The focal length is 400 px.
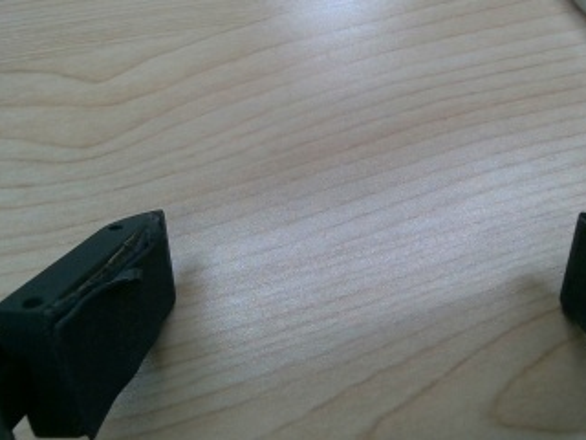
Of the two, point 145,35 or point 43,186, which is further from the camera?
point 145,35

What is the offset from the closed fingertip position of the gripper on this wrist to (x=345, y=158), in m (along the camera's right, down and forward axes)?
(-0.004, -0.019, 0.002)

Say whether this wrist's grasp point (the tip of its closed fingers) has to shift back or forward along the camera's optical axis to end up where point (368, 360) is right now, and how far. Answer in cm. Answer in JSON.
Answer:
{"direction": "back", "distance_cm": 2.0}

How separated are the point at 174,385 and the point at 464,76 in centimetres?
11.9

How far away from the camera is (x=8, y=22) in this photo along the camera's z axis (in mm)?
144

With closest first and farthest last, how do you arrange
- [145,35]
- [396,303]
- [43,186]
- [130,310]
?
[130,310]
[396,303]
[43,186]
[145,35]

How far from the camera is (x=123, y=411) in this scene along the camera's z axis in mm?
91

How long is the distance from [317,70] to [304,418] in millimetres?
99

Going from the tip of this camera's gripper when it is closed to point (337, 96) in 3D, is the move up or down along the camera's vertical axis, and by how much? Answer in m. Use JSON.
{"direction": "up", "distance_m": 0.040}

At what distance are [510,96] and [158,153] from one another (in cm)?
10.7

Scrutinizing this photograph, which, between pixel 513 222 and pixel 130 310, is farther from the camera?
pixel 513 222

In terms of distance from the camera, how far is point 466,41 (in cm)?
12.6

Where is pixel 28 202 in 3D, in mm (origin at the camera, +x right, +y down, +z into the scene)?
(-72, -5, 115)

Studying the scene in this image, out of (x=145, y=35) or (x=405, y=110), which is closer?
(x=405, y=110)

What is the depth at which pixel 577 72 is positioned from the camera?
118 mm

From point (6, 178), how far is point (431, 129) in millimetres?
122

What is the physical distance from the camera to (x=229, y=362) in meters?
0.093

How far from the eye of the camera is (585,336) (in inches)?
3.45

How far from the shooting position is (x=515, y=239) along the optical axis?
3.88 inches

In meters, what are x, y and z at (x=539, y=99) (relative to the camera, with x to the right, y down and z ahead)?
(0.075, -0.037, 0.115)

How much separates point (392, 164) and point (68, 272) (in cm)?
8.1

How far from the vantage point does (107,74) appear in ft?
0.432

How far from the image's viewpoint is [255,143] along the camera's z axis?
0.116 m

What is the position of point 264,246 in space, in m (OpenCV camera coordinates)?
(-0.007, 0.007, 0.104)

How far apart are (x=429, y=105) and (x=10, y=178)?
0.123 metres

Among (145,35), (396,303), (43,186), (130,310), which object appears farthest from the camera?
(145,35)

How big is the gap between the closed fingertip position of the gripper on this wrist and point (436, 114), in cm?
4.1
